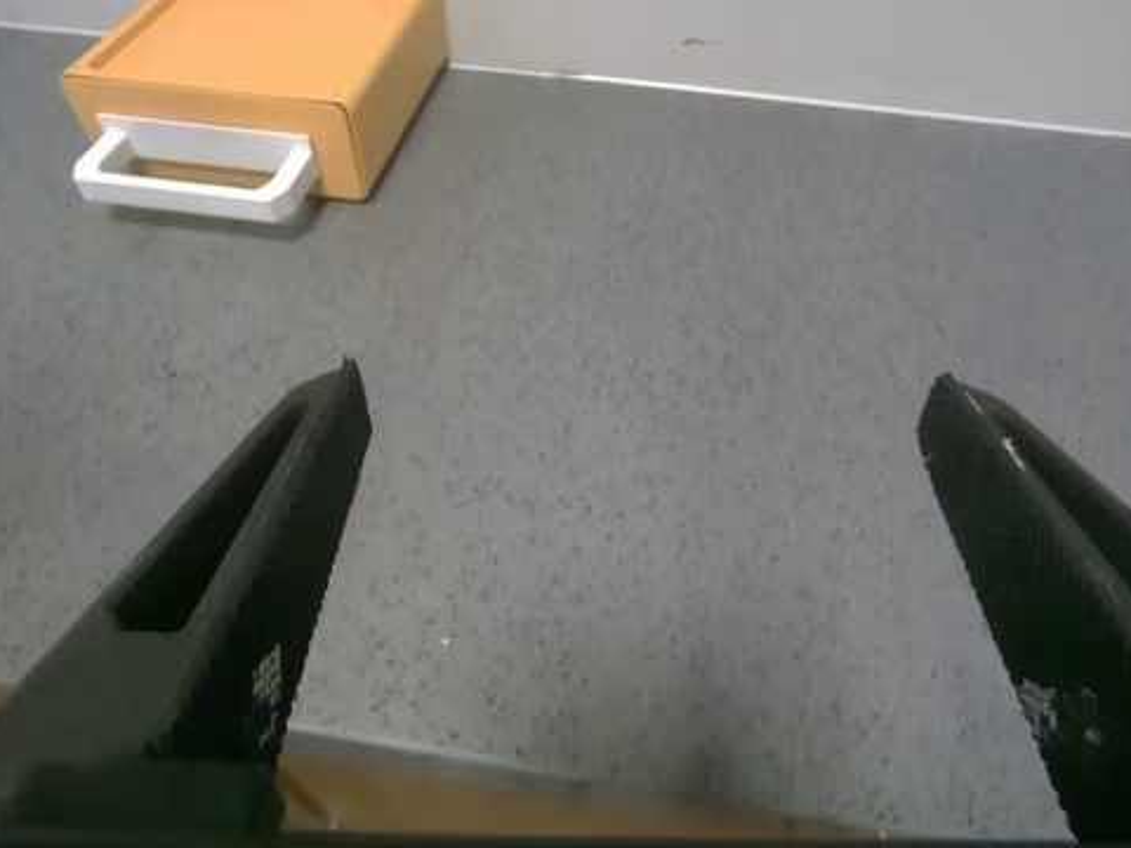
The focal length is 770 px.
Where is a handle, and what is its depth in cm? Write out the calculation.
Location: (137, 137)
Opposite edges: (80, 156), (312, 181)
Size in the image = √((312 − 80)² + (181 − 156)²) = 233 px
Real size ≈ 15.3 cm
Depth = focal length × real size / size in the image = 770 × 15.3 / 233 = 50.6 cm
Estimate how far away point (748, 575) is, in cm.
36.3
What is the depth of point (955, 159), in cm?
59.2
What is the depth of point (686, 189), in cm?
55.8
